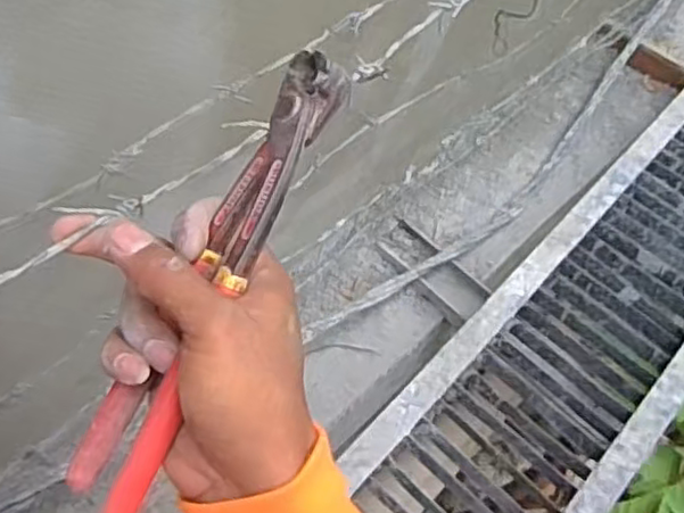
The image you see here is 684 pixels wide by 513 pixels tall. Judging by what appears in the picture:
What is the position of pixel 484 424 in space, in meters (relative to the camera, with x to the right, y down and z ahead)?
(0.175, 0.210, 0.957)

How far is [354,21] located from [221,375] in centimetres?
41.4

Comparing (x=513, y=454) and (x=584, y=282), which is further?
(x=584, y=282)

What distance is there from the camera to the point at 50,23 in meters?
0.47

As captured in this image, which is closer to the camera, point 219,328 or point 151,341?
point 219,328

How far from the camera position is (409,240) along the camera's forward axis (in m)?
1.26

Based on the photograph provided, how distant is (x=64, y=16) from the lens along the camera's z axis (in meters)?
0.47

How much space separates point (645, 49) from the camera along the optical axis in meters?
1.53

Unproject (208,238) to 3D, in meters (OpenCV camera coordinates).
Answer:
(-0.061, -0.008, 0.335)

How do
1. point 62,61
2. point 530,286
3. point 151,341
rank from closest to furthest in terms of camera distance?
point 151,341 → point 62,61 → point 530,286

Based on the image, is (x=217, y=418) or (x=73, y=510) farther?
(x=73, y=510)

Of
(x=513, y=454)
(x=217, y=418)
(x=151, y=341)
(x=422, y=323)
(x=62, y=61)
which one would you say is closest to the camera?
(x=217, y=418)

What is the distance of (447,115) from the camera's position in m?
1.19

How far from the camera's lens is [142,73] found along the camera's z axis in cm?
56.7

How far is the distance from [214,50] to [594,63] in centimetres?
108.0

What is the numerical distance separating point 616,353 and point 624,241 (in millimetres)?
190

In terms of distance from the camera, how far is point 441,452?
3.053 feet

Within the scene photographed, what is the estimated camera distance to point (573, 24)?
1357 millimetres

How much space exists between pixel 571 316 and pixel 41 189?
0.76 m

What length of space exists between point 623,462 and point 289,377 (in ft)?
2.48

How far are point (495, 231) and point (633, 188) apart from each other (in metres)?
0.22

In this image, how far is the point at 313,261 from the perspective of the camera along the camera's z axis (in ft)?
3.79

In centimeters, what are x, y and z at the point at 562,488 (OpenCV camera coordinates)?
(25.7, 27.4, 91.3)
